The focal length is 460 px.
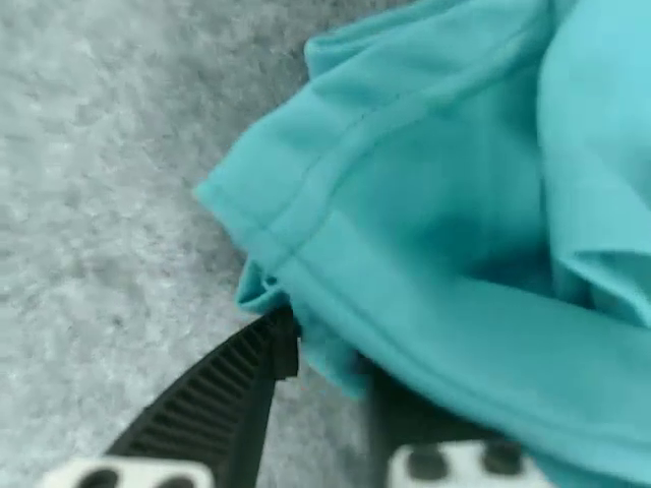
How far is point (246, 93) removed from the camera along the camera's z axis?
0.112 metres

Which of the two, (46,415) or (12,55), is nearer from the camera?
(12,55)

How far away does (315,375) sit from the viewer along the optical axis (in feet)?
0.430

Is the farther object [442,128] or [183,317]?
[183,317]

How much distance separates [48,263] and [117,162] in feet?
0.114

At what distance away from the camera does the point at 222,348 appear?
107 millimetres

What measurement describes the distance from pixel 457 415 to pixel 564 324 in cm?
2.7

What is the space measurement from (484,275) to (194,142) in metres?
0.079

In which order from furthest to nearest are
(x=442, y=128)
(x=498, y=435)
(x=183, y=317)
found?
(x=183, y=317)
(x=442, y=128)
(x=498, y=435)

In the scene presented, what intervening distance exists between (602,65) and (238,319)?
0.104 metres

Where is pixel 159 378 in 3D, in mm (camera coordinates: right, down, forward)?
(-47, 38, 132)

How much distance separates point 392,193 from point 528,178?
0.105 ft

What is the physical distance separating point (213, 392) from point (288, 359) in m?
0.027

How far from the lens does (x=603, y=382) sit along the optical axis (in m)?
0.079

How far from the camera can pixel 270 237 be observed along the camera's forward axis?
3.79 inches

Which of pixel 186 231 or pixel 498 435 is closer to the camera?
pixel 498 435

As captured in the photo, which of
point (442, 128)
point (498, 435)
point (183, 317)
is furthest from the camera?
point (183, 317)

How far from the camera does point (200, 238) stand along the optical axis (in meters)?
0.122

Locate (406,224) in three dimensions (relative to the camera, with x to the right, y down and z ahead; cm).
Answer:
(1.9, -0.5, 10.6)

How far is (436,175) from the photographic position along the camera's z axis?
0.349ft

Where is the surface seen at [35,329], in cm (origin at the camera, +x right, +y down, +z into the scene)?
(-8.1, 2.4, 12.9)

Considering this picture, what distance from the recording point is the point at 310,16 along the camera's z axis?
0.108 metres

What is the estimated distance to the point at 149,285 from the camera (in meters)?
0.125
